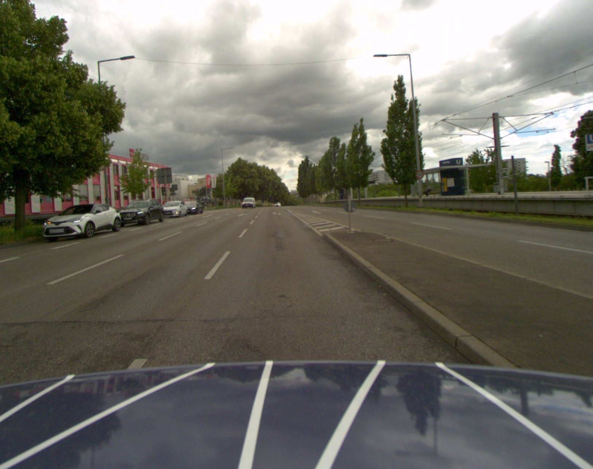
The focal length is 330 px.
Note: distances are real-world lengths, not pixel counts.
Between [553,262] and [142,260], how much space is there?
32.2ft

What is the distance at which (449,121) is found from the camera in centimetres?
2583

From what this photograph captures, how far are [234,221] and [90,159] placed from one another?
9.02 metres

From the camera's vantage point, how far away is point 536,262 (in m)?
7.75

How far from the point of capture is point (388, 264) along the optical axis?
23.5ft

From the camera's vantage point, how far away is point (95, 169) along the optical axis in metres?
18.2

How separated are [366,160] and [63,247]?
101 feet

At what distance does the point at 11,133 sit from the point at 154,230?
7.60m

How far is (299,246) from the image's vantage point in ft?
34.6

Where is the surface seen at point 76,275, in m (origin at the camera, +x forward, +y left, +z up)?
(7.28, 4.98, -0.92)

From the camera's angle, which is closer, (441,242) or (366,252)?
(366,252)

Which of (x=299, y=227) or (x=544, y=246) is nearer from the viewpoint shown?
(x=544, y=246)

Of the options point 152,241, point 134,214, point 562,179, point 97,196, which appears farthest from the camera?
point 562,179

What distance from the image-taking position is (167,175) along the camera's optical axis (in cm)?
3512

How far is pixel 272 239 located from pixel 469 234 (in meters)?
6.88

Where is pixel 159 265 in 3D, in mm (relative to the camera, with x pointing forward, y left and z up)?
(8196, 3440, -752)

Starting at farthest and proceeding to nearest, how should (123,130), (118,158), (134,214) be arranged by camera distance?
(118,158) > (134,214) > (123,130)

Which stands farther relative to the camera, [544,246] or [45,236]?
[45,236]

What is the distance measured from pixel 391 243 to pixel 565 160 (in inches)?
2754

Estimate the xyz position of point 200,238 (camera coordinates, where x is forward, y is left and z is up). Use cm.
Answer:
(1299, 382, -14)

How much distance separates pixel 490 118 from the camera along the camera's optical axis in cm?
2622

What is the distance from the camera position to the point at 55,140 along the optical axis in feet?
43.2

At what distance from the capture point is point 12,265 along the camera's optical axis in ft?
28.1
